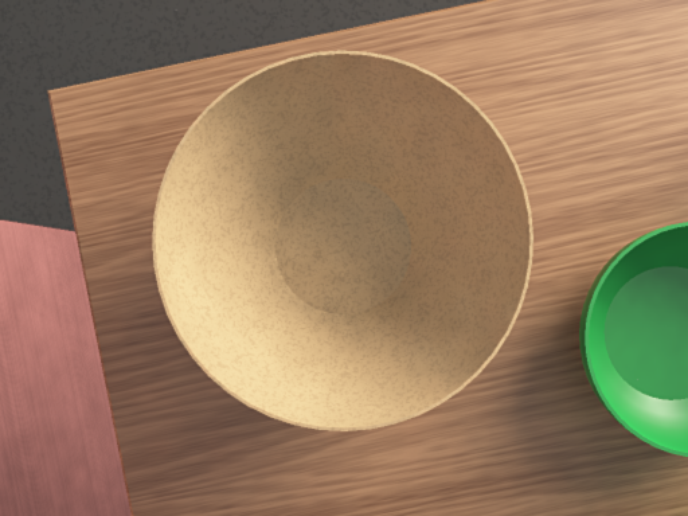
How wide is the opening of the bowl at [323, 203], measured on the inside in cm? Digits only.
15
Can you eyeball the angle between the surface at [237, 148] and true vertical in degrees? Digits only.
32
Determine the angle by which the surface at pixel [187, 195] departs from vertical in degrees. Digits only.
25
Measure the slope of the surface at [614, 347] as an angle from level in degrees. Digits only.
0
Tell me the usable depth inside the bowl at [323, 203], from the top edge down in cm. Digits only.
7
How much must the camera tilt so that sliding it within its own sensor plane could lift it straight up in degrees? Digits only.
89
